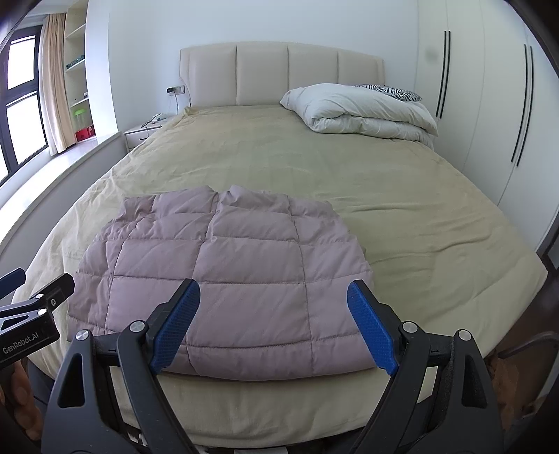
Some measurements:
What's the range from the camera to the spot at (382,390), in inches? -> 7.7 in
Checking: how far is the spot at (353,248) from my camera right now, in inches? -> 12.3 in
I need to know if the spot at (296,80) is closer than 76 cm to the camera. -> No
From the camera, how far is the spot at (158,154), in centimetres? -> 78.3 cm
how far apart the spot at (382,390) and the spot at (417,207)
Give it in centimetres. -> 48.8 cm
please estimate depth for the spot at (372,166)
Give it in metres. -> 0.696 m
